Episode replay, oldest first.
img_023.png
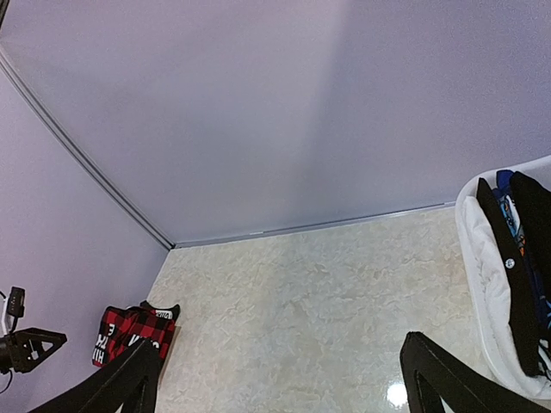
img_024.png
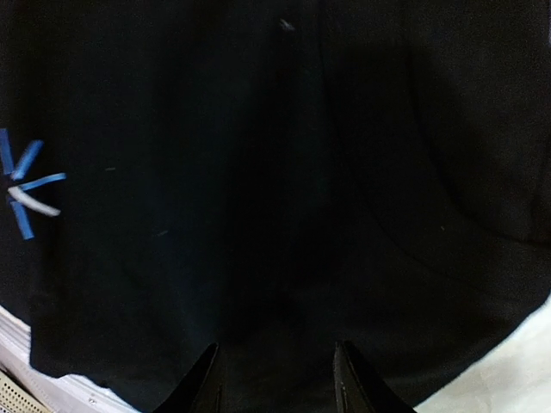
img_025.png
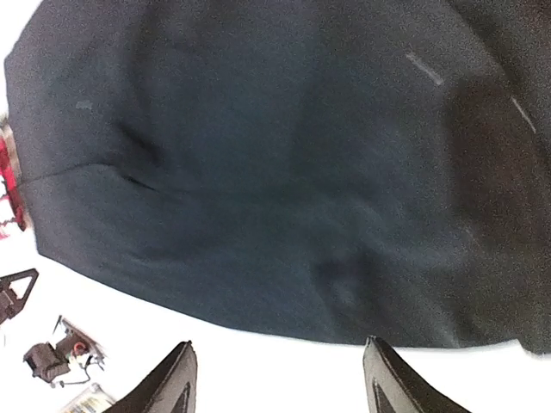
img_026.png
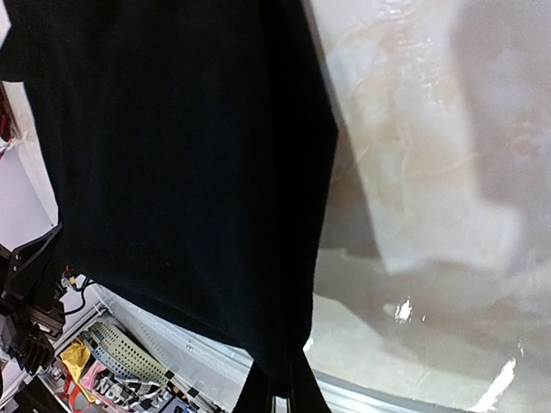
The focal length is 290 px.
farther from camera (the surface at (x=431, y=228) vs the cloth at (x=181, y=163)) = cloth at (x=181, y=163)
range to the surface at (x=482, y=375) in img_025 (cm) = 13.9
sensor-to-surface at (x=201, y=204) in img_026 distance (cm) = 11.7
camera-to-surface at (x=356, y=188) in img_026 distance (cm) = 9.3
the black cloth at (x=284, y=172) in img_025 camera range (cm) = 15.0
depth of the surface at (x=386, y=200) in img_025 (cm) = 13.0
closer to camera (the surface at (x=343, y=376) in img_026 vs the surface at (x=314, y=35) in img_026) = surface at (x=314, y=35) in img_026
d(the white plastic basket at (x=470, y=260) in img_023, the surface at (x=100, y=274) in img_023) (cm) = 93.4
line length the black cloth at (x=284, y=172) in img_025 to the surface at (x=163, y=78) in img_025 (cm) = 10.4
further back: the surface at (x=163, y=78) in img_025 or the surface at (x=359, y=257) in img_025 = surface at (x=163, y=78) in img_025
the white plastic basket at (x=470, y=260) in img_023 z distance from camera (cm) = 31.4
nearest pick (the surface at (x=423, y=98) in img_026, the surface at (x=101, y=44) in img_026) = surface at (x=423, y=98) in img_026
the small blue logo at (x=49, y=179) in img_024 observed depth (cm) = 10.2
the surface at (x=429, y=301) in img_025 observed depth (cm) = 13.9
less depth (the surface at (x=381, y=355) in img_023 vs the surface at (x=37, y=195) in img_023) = surface at (x=381, y=355) in img_023
